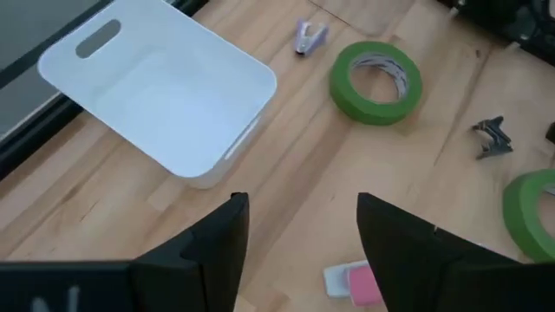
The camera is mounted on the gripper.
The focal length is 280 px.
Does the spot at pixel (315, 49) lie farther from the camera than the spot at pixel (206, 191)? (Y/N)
Y

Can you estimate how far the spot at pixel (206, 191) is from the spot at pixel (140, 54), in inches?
roughly 7.7 inches

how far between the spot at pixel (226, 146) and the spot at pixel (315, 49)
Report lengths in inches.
roughly 9.1 inches

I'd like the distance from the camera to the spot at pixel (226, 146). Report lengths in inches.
roughly 9.8 inches

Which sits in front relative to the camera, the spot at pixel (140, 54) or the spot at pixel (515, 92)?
the spot at pixel (140, 54)

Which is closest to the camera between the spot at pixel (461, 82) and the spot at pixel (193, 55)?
the spot at pixel (193, 55)

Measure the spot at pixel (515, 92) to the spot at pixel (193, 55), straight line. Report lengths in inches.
roughly 18.3 inches

